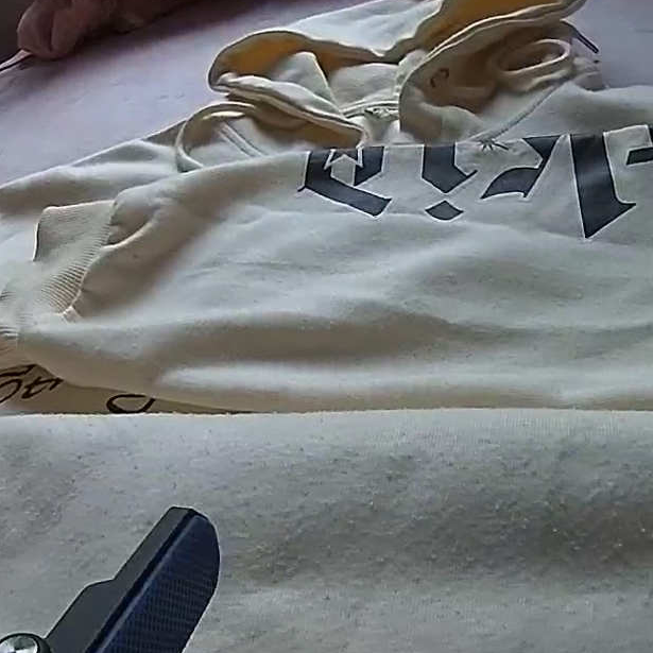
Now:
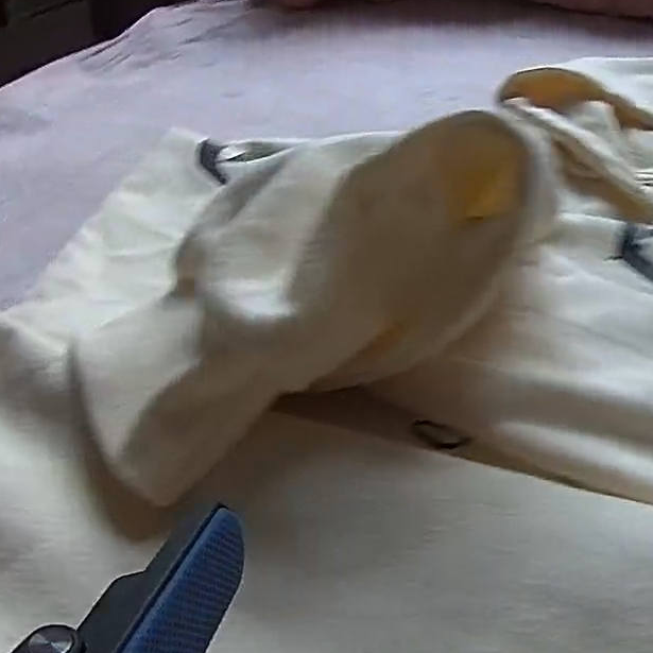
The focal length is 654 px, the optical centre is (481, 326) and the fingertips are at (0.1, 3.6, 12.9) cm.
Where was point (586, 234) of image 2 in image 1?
[276, 175]
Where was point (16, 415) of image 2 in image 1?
out of view
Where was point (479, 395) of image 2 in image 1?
[141, 356]
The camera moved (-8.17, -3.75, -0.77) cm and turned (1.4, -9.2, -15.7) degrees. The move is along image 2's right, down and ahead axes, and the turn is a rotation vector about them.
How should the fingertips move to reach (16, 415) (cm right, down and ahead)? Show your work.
Match in image 1: out of view, so can't triangulate
Depth: about 19.8 cm
Right of the camera: about -17.5 cm
Down from the camera: about 3.3 cm
Offset = (right, down, depth) - fingertips = (-17.5, 3.3, 19.8) - (0.1, 3.6, 12.9) = (-17.6, -0.3, 6.9) cm
Between the fingers? no
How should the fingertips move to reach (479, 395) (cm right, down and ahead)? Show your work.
Match in image 1: (141, 356)
Lens distortion: too large to triangulate
Depth: about 23.2 cm
Right of the camera = (x - centre x) * depth / focal length = (479 - 481) * 23.2 / 654 = -0.1 cm
Down from the camera = (y - centre y) * depth / focal length = (395 - 326) * 23.2 / 654 = 2.4 cm
Offset = (right, down, depth) - fingertips = (-0.1, 2.4, 23.2) - (0.1, 3.6, 12.9) = (-0.2, -1.2, 10.3) cm
Between the fingers? no
